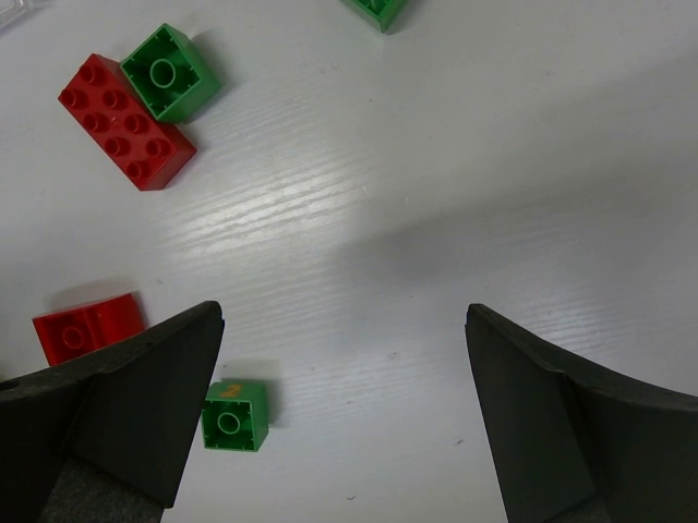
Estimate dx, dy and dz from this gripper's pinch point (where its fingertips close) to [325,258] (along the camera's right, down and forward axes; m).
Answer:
(-0.012, -0.019, 0.080)

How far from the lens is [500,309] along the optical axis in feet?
0.723

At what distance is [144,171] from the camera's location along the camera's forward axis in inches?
8.42

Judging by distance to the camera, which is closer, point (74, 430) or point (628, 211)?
point (74, 430)

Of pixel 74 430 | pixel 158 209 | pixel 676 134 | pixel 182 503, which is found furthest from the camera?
pixel 182 503

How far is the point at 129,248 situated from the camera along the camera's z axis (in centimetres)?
24.7

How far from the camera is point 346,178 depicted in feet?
0.720

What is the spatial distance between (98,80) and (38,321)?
0.140 meters

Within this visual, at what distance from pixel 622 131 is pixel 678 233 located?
2.20 inches

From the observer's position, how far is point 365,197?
22.0 cm

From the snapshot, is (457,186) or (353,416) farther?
(353,416)

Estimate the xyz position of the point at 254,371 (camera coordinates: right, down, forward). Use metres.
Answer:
(-0.061, 0.066, 0.249)

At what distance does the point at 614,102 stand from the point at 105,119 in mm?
246

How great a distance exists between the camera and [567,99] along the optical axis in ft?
0.645

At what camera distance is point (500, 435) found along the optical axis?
115mm

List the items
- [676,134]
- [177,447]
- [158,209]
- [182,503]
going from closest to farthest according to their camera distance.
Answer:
[177,447], [676,134], [158,209], [182,503]

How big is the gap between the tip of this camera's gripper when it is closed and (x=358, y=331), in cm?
8.8

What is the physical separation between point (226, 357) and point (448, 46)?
205mm

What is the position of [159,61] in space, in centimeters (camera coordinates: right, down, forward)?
(-9.4, -9.3, 20.0)

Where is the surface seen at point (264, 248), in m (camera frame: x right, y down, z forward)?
(-0.051, -0.005, 0.234)

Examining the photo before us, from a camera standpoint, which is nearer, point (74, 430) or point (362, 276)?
point (74, 430)

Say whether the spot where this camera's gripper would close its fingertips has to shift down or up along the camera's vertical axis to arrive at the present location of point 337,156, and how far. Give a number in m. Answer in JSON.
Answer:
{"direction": "up", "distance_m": 0.071}

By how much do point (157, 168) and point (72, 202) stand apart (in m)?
0.074

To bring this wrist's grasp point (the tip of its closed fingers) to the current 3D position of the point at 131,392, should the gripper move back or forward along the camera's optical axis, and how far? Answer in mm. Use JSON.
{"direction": "back", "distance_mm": 57}

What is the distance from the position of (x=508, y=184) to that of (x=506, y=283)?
0.050 metres

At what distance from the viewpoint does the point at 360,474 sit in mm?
252

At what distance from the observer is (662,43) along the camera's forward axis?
0.612 ft
